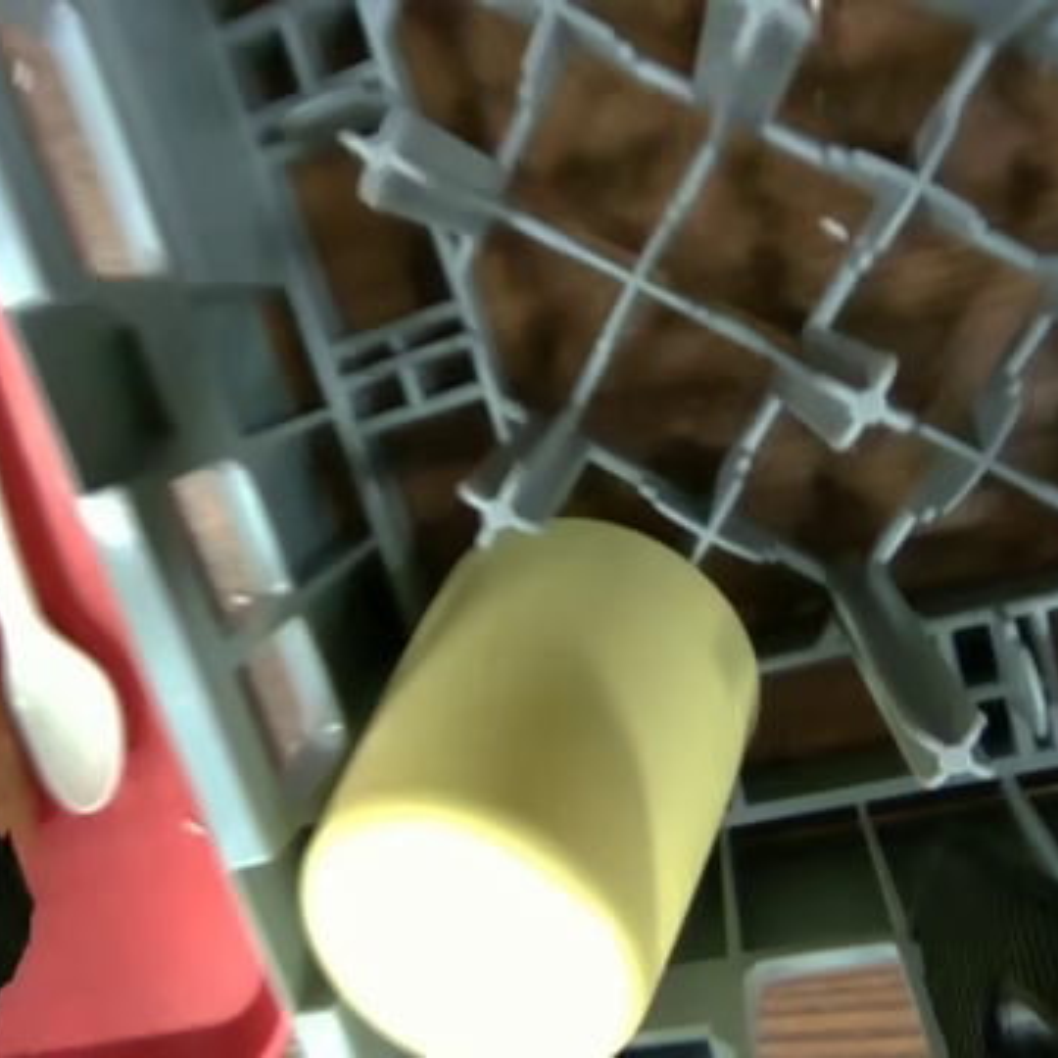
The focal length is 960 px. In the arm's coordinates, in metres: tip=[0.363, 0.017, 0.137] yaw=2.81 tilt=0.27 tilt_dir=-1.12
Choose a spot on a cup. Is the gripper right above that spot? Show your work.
Cup: at (533, 780)
Where the gripper would land: (546, 633)
Gap right in the picture ≈ 0.002 m
Gap up in the picture ≈ -0.012 m
Picture right, in the arm's axes = (cos(yaw), sin(yaw)) = (cos(2.81), sin(2.81)) = (-0.946, 0.326)
Picture up, in the arm's axes = (-sin(yaw), cos(yaw)) = (-0.326, -0.946)
Move = gap right · picture right + gap up · picture up = 0.002 · (-0.946, 0.326) + (-0.012) · (-0.326, -0.946) = (0.002, 0.012) m
Target = tip + move = (0.363, 0.017) + (0.002, 0.012) = (0.365, 0.029) m
Length of the move = √(0.002² + 0.012²) = 0.012 m
Lined up (within 0.02 m)? 0.012 < 0.02, so yes
